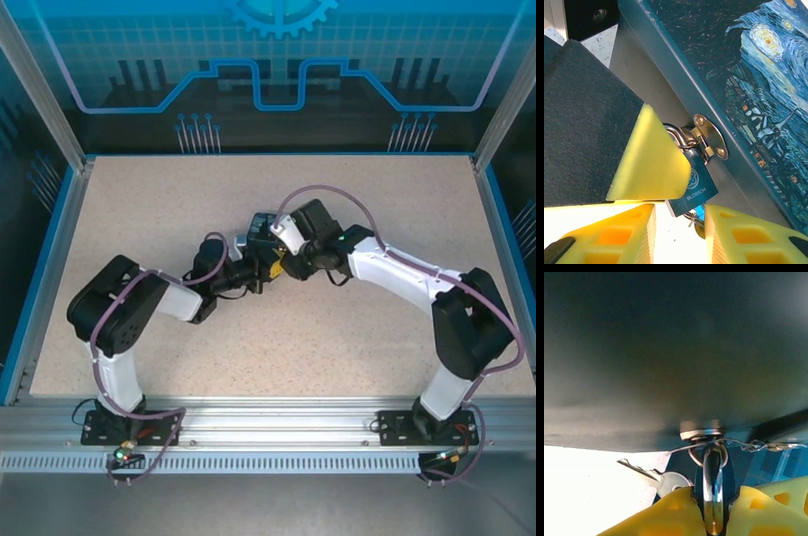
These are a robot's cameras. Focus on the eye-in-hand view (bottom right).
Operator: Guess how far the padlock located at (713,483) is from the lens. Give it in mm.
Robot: 79 mm
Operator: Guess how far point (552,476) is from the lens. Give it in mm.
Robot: 208 mm
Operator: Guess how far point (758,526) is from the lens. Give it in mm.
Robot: 68 mm
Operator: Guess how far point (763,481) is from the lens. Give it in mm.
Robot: 672 mm
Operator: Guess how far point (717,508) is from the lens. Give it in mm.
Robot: 74 mm
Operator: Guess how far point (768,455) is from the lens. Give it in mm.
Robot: 674 mm
